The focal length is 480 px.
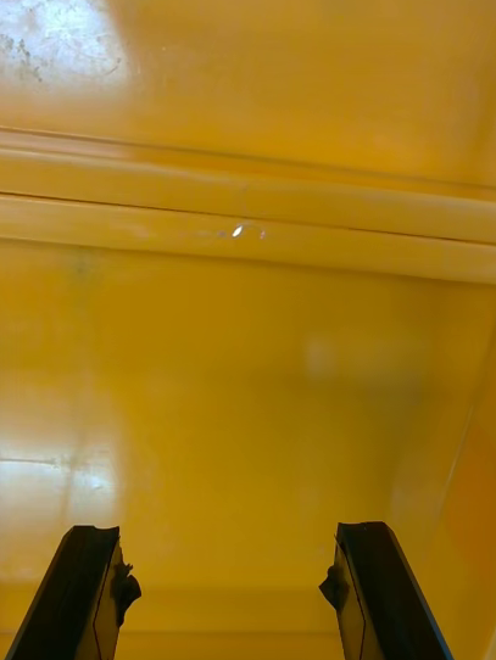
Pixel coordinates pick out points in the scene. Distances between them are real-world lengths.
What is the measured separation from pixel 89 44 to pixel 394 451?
265 millimetres

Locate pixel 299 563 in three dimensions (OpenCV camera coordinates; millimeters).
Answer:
(33, 150, 313)

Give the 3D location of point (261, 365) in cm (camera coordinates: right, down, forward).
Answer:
(0.7, 1.9, 26.0)

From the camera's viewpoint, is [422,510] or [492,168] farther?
[422,510]

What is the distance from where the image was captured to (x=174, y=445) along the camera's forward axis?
272mm

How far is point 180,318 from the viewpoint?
24.5cm

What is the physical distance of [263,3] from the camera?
7.84 inches

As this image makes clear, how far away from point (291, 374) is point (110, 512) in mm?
136

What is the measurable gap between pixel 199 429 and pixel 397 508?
139 mm

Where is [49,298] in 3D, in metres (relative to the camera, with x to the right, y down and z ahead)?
(-0.099, -0.015, 0.235)

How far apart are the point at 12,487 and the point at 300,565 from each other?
0.605 feet

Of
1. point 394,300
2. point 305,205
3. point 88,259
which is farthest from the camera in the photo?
point 394,300

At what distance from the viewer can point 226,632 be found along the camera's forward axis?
1.077 feet

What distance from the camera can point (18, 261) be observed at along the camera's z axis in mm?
227

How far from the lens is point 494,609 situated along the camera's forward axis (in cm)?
27.5

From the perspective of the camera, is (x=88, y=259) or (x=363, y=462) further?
(x=363, y=462)

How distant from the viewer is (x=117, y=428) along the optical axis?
264 millimetres

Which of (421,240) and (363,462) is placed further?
(363,462)

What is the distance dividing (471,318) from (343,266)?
0.12 metres

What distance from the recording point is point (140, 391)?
0.26 m

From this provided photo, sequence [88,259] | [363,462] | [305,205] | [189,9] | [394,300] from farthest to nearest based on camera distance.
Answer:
[363,462], [394,300], [88,259], [189,9], [305,205]

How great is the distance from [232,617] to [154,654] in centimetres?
5.5

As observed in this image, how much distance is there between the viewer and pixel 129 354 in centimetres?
24.9
